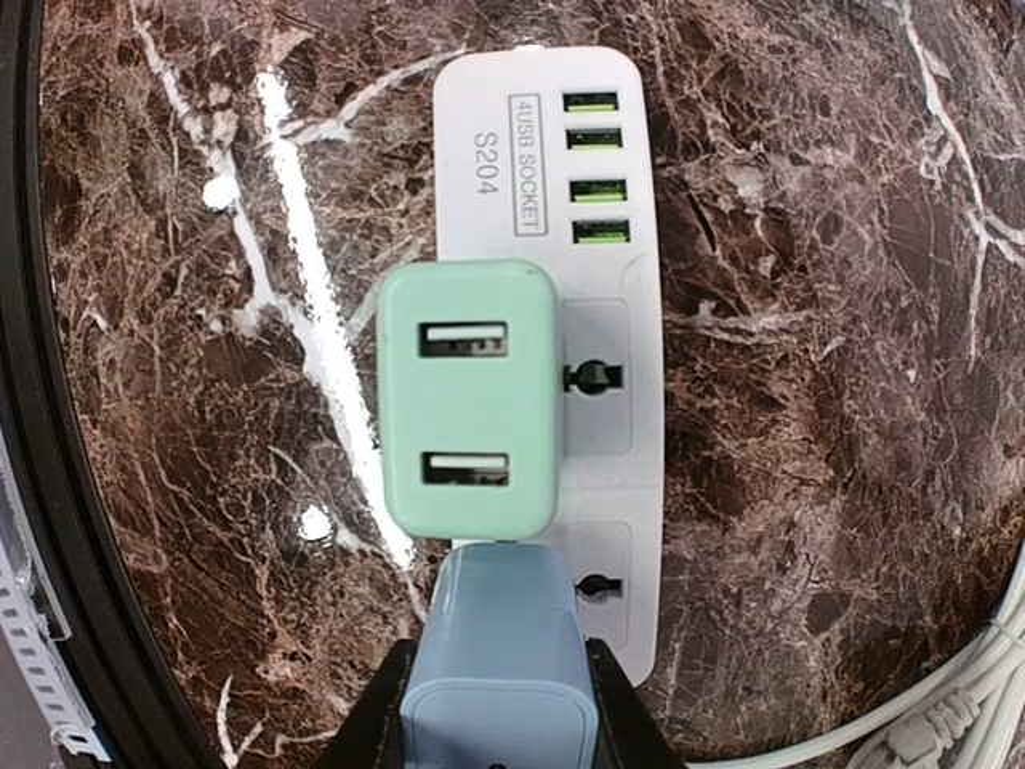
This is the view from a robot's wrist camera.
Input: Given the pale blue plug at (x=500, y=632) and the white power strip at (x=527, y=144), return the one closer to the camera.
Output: the pale blue plug
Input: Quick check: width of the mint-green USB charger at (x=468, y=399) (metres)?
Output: 0.025 metres
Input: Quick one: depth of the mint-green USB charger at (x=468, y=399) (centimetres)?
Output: 7.4 centimetres
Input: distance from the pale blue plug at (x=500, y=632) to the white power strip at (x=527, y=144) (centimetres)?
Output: 9.8 centimetres
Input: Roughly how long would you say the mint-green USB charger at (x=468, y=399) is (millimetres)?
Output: 39 millimetres
